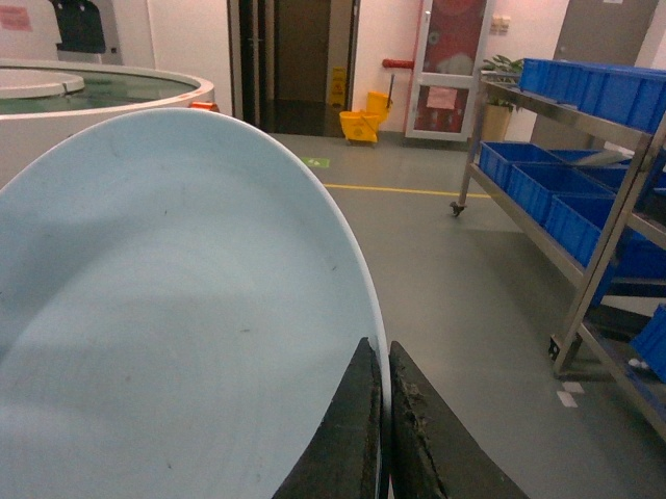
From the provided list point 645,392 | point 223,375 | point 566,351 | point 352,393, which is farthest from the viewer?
point 566,351

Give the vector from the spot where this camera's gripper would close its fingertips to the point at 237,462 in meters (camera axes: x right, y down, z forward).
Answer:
(-0.036, 0.032, 0.011)

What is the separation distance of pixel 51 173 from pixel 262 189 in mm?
79

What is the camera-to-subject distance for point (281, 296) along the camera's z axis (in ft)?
0.402

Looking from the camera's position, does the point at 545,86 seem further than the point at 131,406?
Yes

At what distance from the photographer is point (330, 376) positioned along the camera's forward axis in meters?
0.102

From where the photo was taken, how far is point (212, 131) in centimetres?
12.9

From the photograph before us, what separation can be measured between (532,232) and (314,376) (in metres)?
2.012

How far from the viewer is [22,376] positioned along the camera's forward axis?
142mm

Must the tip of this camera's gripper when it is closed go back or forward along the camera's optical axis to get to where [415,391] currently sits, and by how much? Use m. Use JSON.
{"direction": "back", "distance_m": 0.023}

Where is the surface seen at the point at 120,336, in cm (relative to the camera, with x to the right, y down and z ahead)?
(-7.3, 2.6, 14.0)

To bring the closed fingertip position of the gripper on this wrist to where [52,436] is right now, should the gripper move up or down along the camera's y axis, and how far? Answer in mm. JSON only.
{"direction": "down", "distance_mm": 34}

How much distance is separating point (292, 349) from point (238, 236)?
4.2cm

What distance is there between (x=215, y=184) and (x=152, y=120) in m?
0.028

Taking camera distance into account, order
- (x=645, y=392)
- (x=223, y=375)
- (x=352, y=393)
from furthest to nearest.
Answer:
(x=645, y=392)
(x=223, y=375)
(x=352, y=393)

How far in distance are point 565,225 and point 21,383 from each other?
6.213 feet

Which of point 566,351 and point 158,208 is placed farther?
point 566,351

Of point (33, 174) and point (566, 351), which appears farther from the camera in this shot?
point (566, 351)

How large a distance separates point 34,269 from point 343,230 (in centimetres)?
12.3

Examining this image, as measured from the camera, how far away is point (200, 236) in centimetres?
14.1

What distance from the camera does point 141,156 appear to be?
0.143 metres

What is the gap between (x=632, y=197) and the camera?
1.259 metres

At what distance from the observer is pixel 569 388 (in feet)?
5.107

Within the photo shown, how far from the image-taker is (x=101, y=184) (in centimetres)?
14.8

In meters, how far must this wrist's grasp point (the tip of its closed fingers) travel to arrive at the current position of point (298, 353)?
0.025

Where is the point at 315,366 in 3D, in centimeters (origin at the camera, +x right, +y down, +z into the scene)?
(-0.6, 2.9, 11.2)

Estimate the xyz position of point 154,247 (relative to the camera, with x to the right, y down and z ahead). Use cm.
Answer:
(-6.4, -0.4, 14.6)
